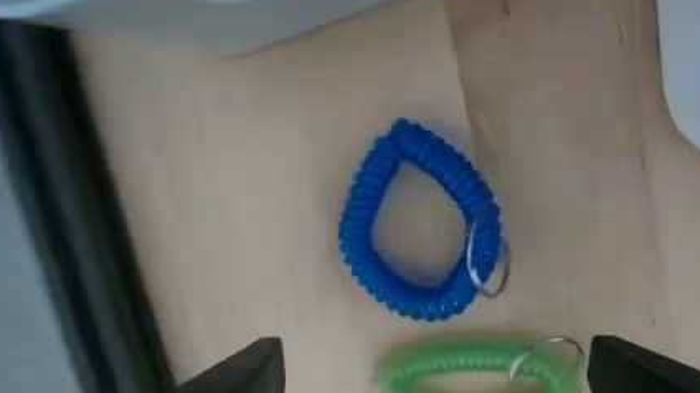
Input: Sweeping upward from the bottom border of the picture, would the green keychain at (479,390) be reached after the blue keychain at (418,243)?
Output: no
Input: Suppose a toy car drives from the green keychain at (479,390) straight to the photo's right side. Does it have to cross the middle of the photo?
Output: no
